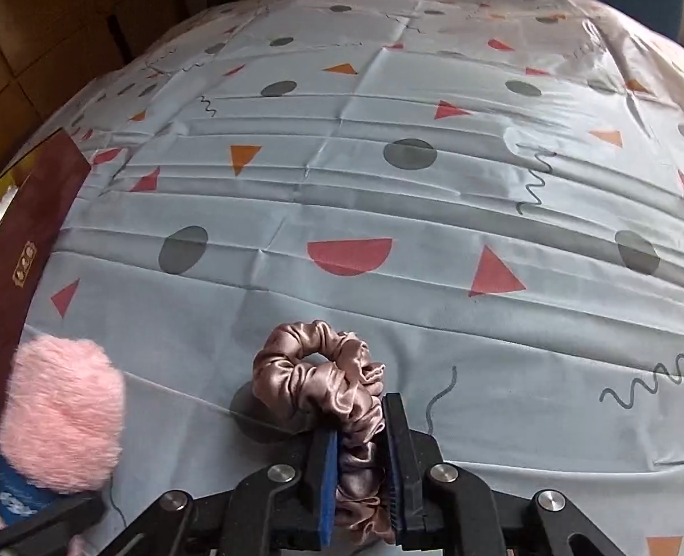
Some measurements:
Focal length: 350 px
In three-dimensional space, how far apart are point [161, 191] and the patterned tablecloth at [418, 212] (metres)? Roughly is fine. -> I'd say 0.17 metres.
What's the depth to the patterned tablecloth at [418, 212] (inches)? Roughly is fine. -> Its depth is about 7 inches.
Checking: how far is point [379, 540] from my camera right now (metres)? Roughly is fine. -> It's 0.09 metres away.
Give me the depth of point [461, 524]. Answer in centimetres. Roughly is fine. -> The camera is 6 centimetres from point [461, 524].
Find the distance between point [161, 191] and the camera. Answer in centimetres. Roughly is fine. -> Around 21 centimetres.
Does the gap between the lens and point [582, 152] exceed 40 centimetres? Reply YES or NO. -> NO
